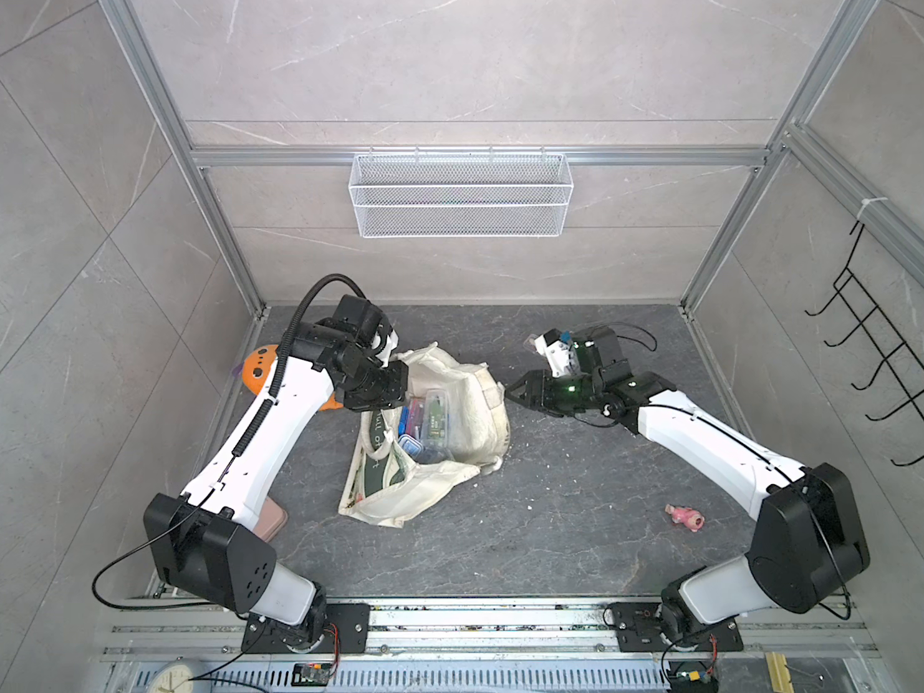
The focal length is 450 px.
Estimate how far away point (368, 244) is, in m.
1.133
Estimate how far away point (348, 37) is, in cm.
77.8
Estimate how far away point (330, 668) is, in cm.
71.6
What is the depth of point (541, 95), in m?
0.856
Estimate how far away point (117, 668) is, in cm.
72.3
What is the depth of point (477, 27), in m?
0.768
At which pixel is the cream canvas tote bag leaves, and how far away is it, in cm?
(387, 486), 72.2 cm
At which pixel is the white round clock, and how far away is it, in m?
(172, 678), 0.676 m
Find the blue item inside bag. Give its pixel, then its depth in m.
(413, 426), 0.924 m
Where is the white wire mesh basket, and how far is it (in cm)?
(489, 201), 95.5 cm
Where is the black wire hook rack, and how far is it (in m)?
(868, 324), 0.749 m
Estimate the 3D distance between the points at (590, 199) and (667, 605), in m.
0.799
